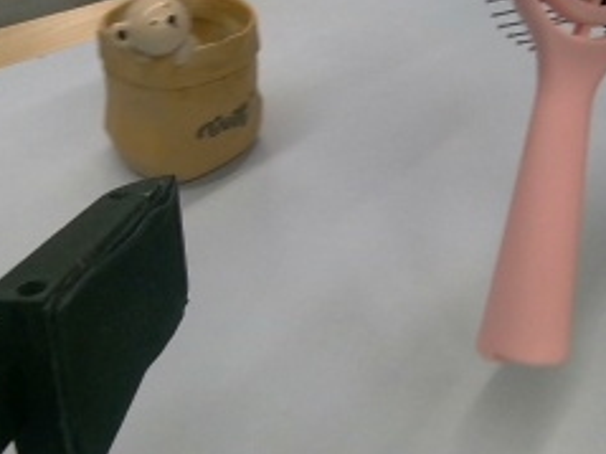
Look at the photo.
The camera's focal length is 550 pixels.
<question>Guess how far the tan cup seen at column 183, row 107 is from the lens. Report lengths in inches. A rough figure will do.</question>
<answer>Close to 10 in.</answer>
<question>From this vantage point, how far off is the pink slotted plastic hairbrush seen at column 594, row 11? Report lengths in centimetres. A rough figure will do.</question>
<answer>I'd estimate 16 cm.</answer>
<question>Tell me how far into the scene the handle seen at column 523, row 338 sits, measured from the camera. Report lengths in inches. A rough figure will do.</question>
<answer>Looks like 7 in.</answer>
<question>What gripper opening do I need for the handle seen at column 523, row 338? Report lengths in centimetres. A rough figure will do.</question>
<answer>Around 2 cm across.</answer>
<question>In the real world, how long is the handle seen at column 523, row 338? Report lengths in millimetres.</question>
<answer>I'd guess 93 mm.</answer>
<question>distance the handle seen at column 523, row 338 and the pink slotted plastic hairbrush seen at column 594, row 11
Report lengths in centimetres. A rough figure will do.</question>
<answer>Just about 10 cm.</answer>
